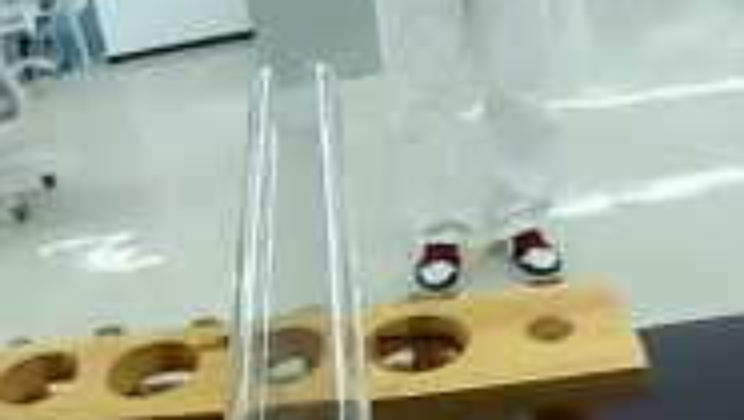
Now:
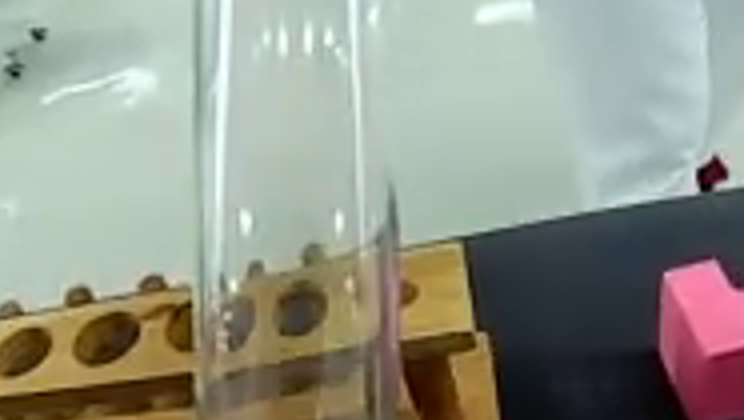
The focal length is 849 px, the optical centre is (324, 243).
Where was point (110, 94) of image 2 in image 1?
[113, 252]
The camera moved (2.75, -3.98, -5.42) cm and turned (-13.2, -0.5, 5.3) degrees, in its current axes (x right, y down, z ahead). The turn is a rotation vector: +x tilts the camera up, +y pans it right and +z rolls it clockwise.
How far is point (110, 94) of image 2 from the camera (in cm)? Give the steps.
In image 1: (113, 252)
Lens distortion: too large to triangulate
Depth by eye ≈ 252.5 cm
